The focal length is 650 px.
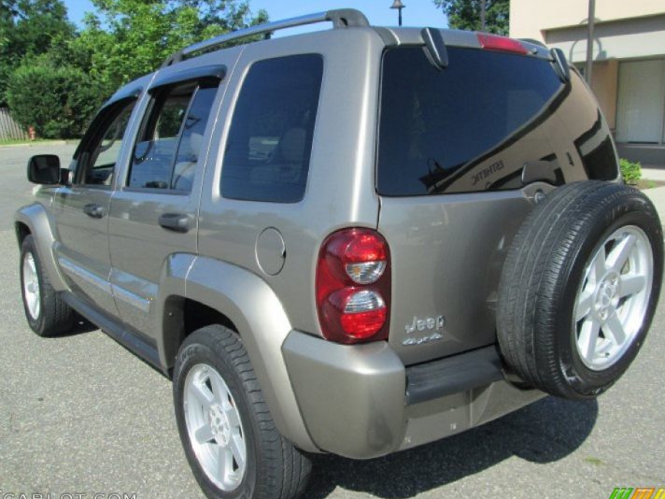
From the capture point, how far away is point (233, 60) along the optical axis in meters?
2.88

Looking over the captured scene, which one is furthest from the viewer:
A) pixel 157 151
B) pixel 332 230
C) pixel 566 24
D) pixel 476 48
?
pixel 566 24

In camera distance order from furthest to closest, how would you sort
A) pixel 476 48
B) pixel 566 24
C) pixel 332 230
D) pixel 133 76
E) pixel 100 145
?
pixel 133 76 → pixel 566 24 → pixel 100 145 → pixel 476 48 → pixel 332 230

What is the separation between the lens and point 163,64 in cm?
366

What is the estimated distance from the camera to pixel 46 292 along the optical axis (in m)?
4.86

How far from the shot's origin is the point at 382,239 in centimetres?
221

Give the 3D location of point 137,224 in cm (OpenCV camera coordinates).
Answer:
(-99, -13, 328)

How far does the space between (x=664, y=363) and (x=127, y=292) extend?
137 inches

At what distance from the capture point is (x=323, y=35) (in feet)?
8.16

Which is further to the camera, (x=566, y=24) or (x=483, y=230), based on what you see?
(x=566, y=24)

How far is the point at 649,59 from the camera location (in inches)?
620

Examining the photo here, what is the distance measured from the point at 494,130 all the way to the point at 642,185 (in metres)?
11.9

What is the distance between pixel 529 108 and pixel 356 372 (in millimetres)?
1411

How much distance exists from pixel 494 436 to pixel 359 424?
1.49m

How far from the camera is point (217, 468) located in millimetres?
2813

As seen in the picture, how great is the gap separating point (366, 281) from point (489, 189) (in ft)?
2.21

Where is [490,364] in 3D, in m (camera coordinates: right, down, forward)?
(0.61, 0.44, 2.48)

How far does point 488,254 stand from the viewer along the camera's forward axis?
250 cm

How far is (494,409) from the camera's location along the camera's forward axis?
2.52m

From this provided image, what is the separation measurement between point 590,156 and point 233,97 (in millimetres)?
1682

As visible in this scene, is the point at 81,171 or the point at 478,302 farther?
the point at 81,171

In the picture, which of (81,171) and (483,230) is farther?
(81,171)

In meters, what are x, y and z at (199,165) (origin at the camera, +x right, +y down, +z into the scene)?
(-0.60, -0.37, 2.89)
